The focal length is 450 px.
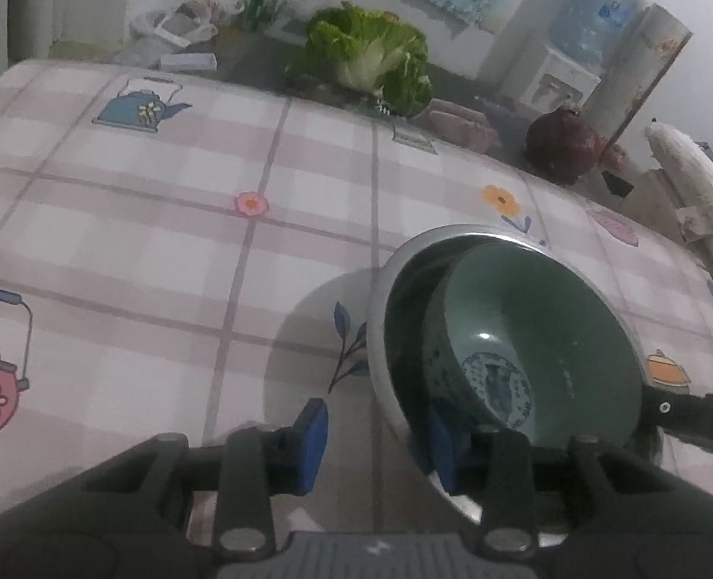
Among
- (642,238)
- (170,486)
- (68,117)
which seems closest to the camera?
(170,486)

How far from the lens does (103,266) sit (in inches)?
8.00

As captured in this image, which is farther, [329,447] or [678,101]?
[678,101]

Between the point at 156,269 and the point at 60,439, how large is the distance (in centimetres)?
9.8

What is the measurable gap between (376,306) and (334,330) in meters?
0.06

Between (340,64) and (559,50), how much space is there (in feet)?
4.91

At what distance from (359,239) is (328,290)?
47 mm

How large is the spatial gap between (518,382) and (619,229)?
0.30 meters

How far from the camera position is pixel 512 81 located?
1.74 metres

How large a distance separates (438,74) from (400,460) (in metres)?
0.61

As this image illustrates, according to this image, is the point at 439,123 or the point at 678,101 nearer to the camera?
the point at 439,123

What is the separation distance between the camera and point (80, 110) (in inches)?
10.48

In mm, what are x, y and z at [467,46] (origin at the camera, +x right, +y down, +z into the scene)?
(478, -1078, 1736)

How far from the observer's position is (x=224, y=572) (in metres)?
0.05

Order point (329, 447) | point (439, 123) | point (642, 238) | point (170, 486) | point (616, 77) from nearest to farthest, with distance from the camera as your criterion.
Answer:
point (170, 486), point (329, 447), point (642, 238), point (439, 123), point (616, 77)

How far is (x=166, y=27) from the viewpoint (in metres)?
1.31

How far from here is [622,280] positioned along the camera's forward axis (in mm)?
354

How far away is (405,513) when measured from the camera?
0.584 feet

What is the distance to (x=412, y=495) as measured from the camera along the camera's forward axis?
0.604 ft

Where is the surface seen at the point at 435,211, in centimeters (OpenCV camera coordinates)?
(5.5, -5.6, 31.3)

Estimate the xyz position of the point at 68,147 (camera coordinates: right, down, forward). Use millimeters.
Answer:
(-191, -95, 243)

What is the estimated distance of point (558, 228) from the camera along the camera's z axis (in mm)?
363
